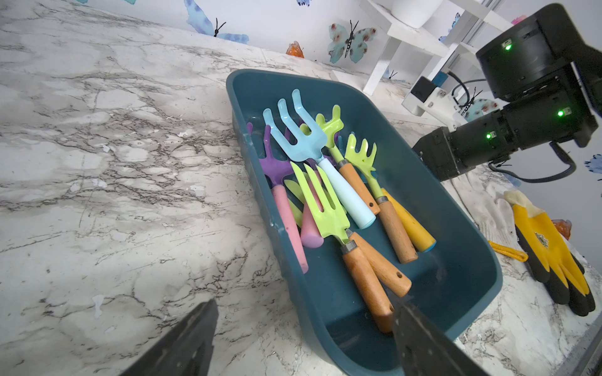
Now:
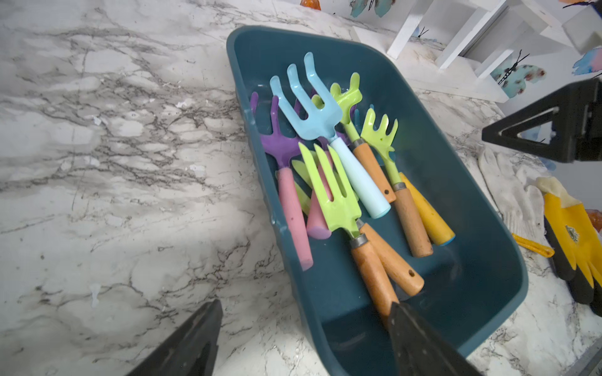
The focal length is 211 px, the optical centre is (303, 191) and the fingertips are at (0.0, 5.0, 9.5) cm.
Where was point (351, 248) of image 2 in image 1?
[342, 254]
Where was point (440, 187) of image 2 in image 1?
[419, 200]
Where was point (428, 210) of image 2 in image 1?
[410, 220]
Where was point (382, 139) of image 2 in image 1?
[363, 161]
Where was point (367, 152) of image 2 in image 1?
[351, 171]
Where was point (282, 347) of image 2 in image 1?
[281, 352]
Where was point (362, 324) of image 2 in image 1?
[356, 327]
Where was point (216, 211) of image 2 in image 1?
[215, 226]
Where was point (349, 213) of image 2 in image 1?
[339, 223]
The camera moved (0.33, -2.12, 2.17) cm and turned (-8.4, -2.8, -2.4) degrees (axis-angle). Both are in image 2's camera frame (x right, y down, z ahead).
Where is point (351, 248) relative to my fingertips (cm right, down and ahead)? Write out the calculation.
In image 1: (342, 254)
Lens distortion: small
Without the rotation = (342, 254) rotated by (8.4, 2.8, 2.4) degrees = (349, 224)
Shift in y = 224 - 248 = -24 px
Pixels from centre = 224 - 191 = 33 px
Depth = (focal length * move down - pixels from centre * move ahead) / shift = (211 * (-2.12) - 33 * 2.17) / (-24) = (-447.32 - 71.61) / (-24) = -518.93 / (-24) = 21.6 cm
Right of the camera ≈ 4.9 cm
Down from the camera ≈ 5.4 cm
Offset = (right, down, depth) - fingertips = (4.9, 5.4, 21.6) - (0.0, 5.0, 9.5) = (4.9, 0.4, 12.1) cm
If I closed now, would that point be between the fingertips? no
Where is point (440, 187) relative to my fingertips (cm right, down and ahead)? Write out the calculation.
In image 1: (419, 200)
Lens distortion: small, but non-square pixels can throw off triangulation
Estimated depth ≈ 27.8 cm
Right of the camera = (x - centre x) * depth / focal length = (440 - 303) * 27.8 / 211 = 18.1 cm
Down from the camera = (y - centre y) * depth / focal length = (187 - 191) * 27.8 / 211 = -0.5 cm
Offset = (right, down, depth) - fingertips = (18.1, -0.5, 27.8) - (0.0, 5.0, 9.5) = (18.1, -5.5, 18.3) cm
If I closed now, would that point be between the fingertips? no
